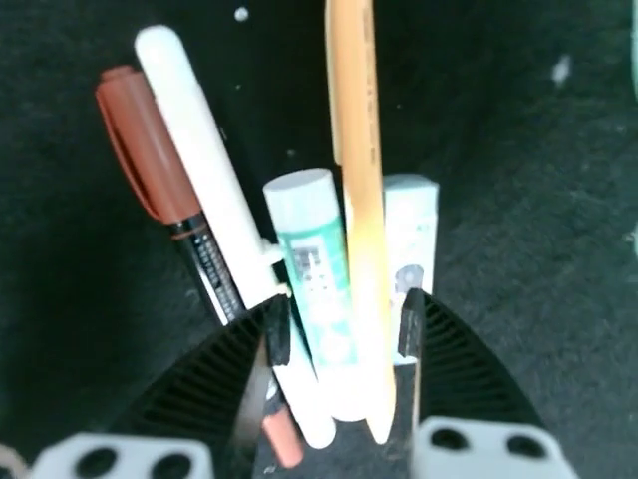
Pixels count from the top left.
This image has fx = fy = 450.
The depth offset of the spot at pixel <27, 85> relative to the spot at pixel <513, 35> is -2 centimetres.
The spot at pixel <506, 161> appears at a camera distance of 17 centimetres.
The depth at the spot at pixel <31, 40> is 13 centimetres.
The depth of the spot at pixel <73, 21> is 13 centimetres.
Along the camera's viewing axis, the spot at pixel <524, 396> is 9 centimetres out.
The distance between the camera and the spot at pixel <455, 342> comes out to 11 centimetres.
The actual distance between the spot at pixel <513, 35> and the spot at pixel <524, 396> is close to 12 centimetres.
